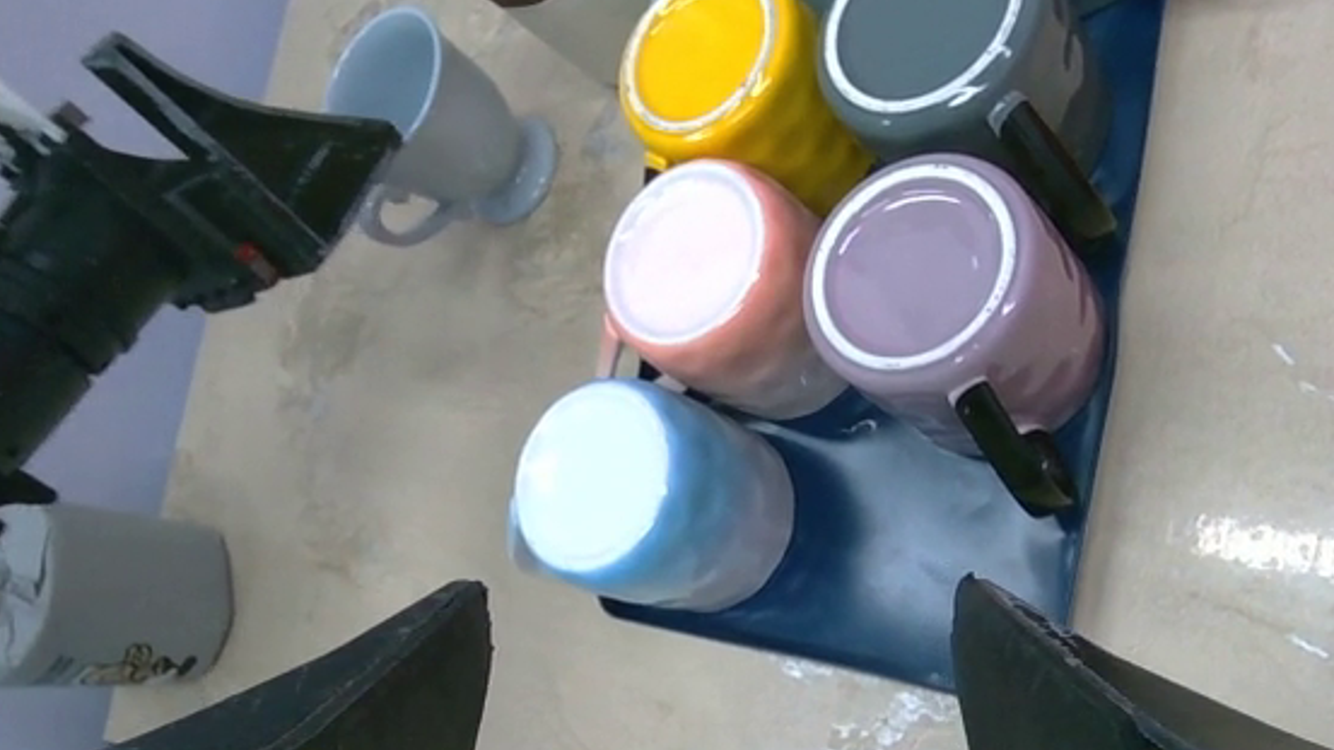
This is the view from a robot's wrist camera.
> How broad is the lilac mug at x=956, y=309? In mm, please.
Looks like 75 millimetres.
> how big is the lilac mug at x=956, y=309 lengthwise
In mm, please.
That's around 113 millimetres.
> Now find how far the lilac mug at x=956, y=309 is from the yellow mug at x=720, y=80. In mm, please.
Looks like 143 millimetres.
